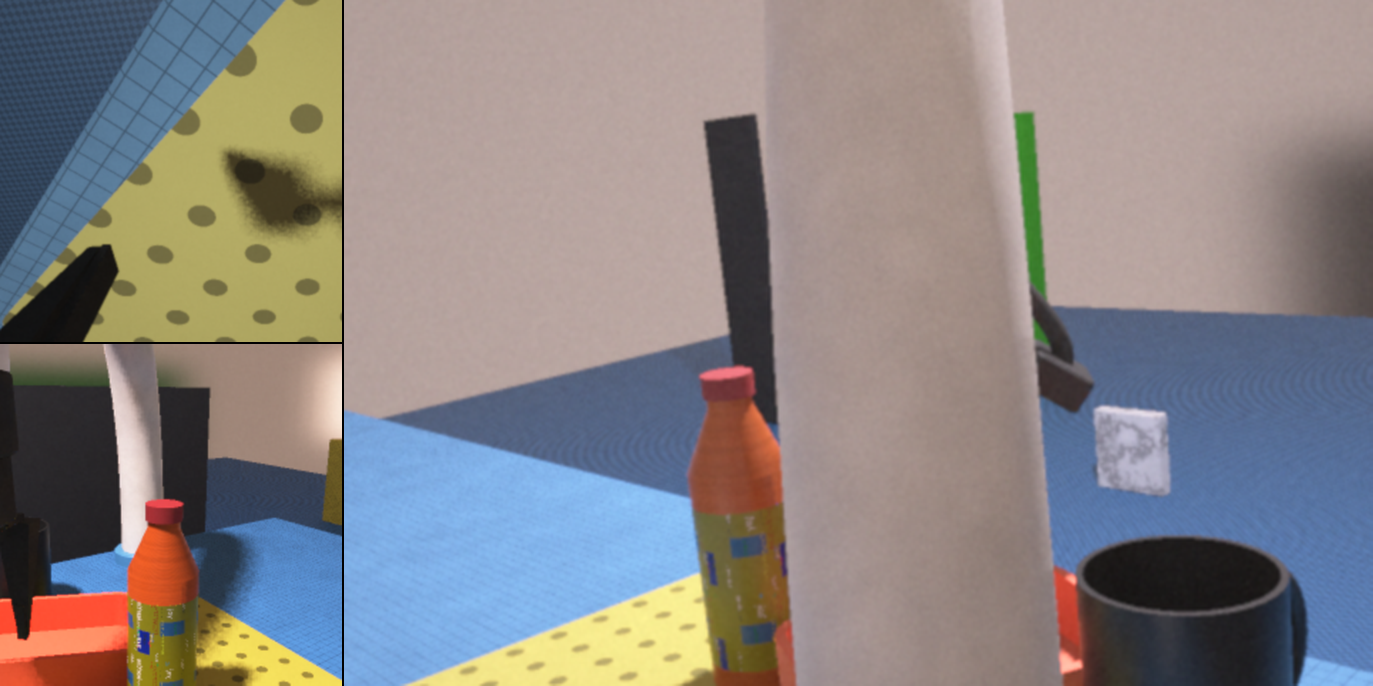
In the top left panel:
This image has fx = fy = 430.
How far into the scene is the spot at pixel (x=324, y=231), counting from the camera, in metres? around 0.17 m
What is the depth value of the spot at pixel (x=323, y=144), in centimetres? around 15 cm
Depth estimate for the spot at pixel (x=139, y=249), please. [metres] around 0.20 m
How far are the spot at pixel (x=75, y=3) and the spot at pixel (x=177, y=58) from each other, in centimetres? around 76 cm
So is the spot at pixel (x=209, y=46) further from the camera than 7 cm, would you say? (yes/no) yes
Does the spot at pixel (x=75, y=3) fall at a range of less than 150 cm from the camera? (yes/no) yes
